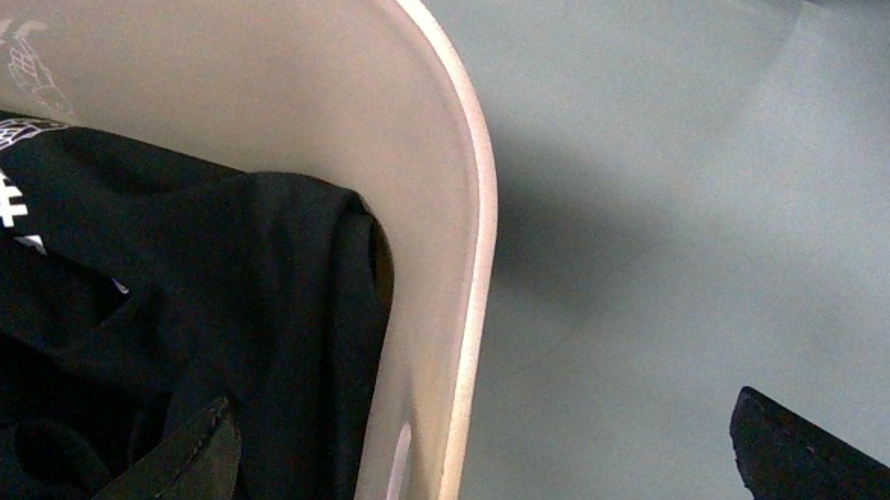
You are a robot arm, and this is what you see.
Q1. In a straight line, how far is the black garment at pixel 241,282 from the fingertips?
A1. roughly 5.5 in

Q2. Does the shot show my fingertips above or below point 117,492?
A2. above

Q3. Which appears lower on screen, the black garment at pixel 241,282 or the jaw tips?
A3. the jaw tips

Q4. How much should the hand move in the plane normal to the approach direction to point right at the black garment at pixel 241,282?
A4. 2.9 in left and 1.7 in down

